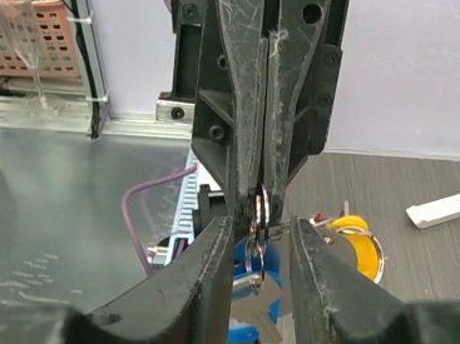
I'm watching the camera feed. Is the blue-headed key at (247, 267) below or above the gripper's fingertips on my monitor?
In the shot, the blue-headed key at (247, 267) is below the gripper's fingertips.
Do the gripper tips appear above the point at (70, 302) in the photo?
Yes.
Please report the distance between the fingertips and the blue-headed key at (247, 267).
0.015 m, roughly.
